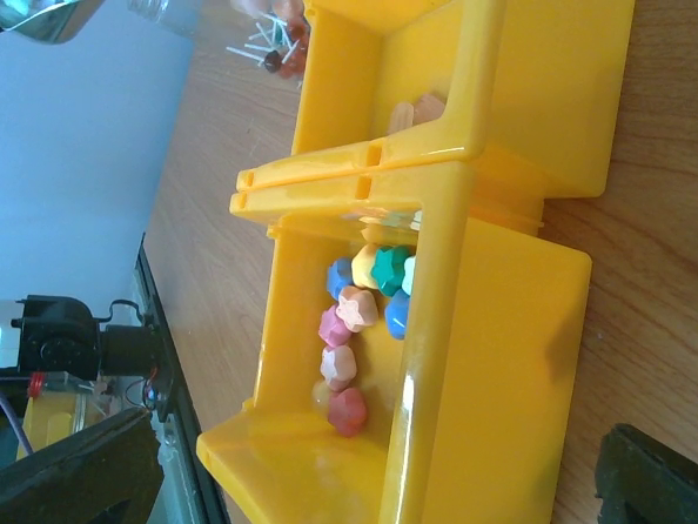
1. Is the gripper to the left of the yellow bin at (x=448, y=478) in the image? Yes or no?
yes
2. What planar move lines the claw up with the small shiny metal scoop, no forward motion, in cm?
left: 22.5 cm; up: 9.5 cm
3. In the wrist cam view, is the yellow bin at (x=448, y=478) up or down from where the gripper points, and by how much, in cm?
down: 2.3 cm
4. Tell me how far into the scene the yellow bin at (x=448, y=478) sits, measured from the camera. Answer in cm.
11.6 cm
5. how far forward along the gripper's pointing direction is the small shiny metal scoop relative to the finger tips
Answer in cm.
27.4 cm
